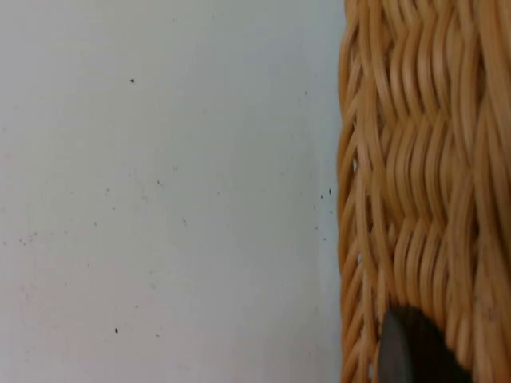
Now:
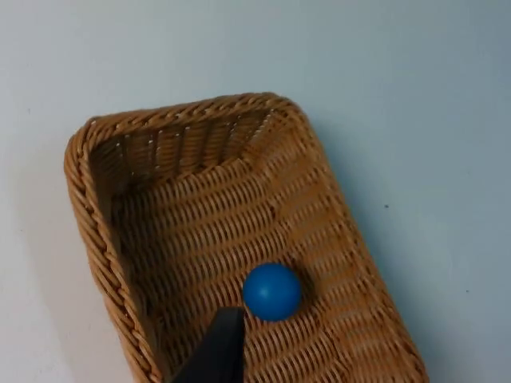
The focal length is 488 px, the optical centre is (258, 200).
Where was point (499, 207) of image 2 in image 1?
out of view
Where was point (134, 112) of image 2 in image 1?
out of view
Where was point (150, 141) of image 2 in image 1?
out of view
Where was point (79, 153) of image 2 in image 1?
out of view
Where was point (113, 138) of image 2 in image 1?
out of view
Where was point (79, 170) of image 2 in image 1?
out of view
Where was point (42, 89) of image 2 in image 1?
out of view
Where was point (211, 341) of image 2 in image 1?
on the gripper
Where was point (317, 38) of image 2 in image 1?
out of view
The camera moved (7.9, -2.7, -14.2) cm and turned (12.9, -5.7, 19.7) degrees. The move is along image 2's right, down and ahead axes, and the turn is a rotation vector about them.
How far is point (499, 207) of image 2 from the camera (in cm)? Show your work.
In image 1: out of view, so can't triangulate
Depth by eye ~ 57.9 cm
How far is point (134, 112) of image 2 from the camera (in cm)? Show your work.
In image 1: out of view, so can't triangulate
Depth by eye ~ 34.1 cm
